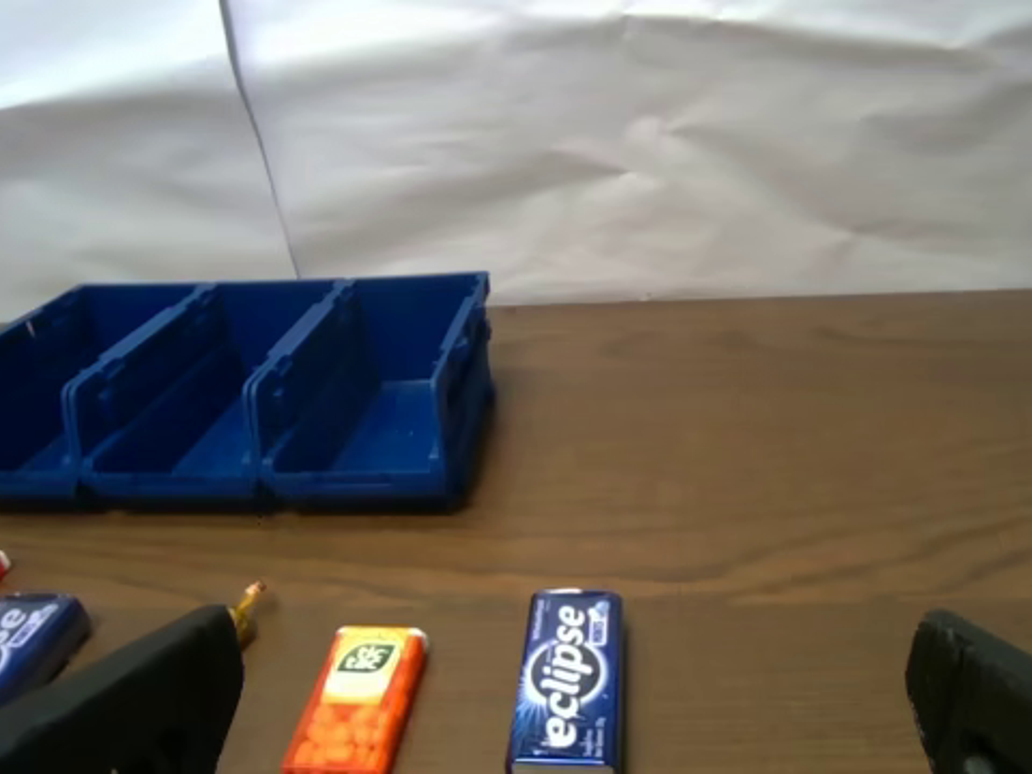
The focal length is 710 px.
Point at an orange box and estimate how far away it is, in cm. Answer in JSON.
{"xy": [349, 734], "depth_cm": 25.4}
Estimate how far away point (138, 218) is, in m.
0.595
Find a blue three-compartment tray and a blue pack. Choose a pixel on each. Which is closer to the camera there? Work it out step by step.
Blue three-compartment tray: pixel (295, 390), depth ≈ 38.6 cm
Blue pack: pixel (568, 717), depth ≈ 24.6 cm
Depths: 24.6 < 38.6
Closer: blue pack
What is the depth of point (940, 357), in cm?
50.3
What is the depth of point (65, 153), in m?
0.571
